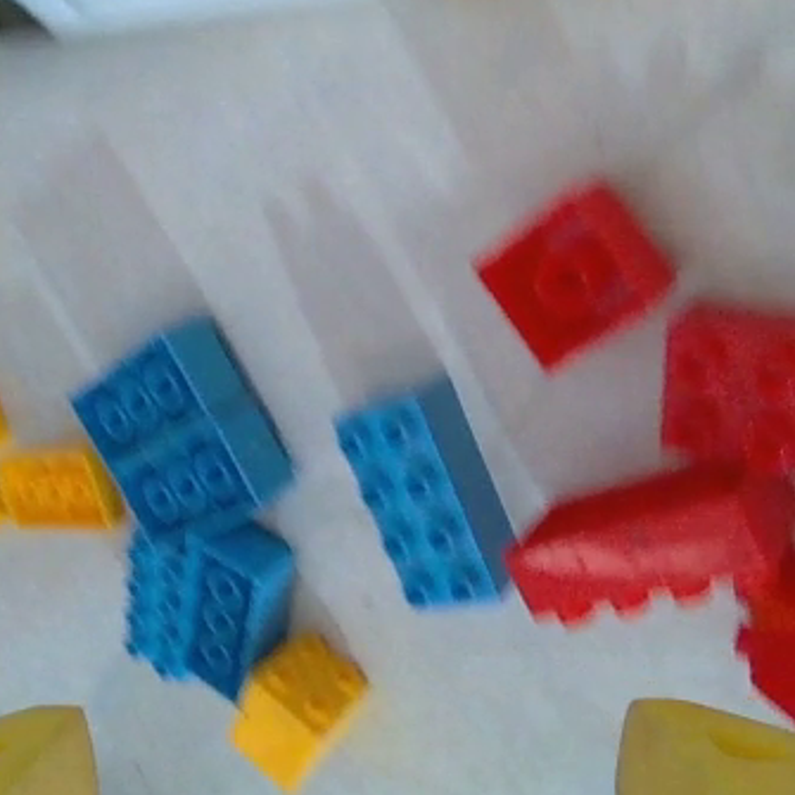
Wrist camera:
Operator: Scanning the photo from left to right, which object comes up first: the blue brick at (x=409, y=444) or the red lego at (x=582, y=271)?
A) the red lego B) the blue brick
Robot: B
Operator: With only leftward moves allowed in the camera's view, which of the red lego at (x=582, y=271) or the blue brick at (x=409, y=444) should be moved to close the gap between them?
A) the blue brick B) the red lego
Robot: B
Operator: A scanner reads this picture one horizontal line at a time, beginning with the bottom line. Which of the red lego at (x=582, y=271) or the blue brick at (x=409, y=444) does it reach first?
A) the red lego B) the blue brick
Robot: B
